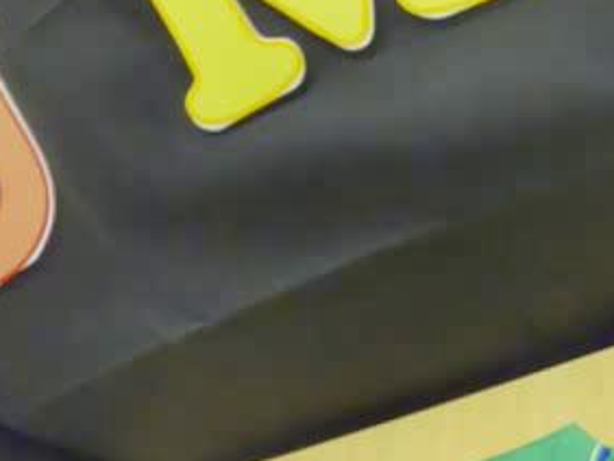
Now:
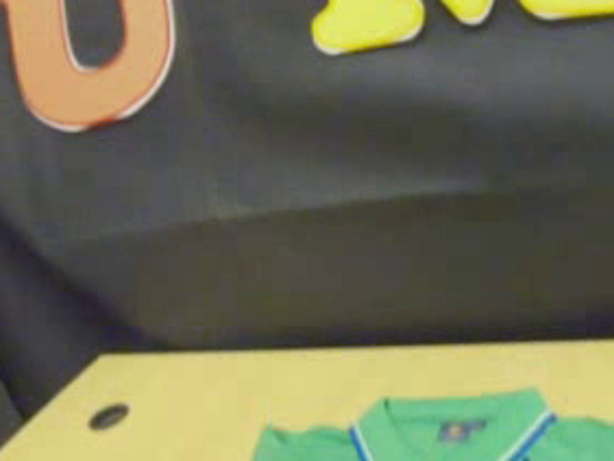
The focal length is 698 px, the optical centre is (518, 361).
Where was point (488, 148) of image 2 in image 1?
[428, 179]
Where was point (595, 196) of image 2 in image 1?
[563, 197]
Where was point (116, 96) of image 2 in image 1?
[15, 244]
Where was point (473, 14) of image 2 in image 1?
[357, 38]
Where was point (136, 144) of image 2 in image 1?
[55, 287]
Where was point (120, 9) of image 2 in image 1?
out of view
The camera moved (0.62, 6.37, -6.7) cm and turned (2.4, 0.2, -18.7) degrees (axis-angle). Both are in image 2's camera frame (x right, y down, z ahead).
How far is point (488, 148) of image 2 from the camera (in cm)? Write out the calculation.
In image 1: (428, 179)
Lens distortion: too large to triangulate
Depth ≈ 61.7 cm
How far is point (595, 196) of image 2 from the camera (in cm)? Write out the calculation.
In image 1: (563, 197)
Lens distortion: too large to triangulate
Depth ≈ 62.7 cm
